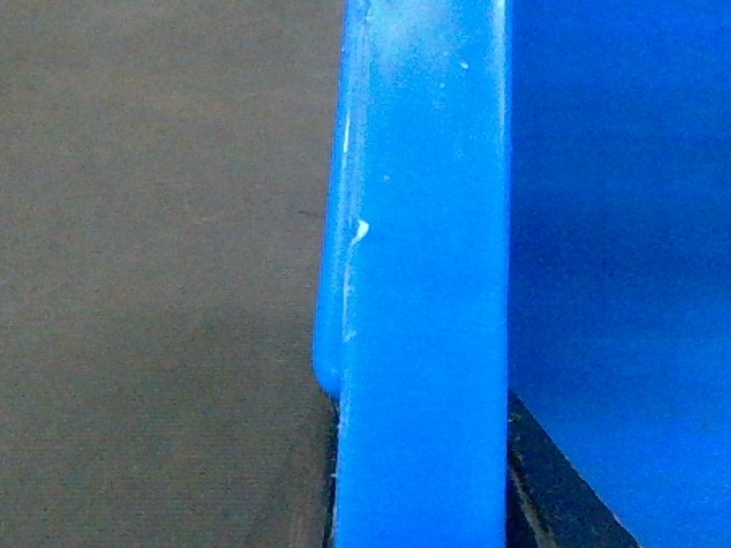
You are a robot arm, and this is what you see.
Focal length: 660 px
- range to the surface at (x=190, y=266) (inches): 15.2
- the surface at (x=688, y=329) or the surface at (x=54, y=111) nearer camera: surface at (x=688, y=329)
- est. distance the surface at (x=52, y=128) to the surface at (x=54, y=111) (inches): 0.8
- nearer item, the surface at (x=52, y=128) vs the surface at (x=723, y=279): surface at (x=723, y=279)
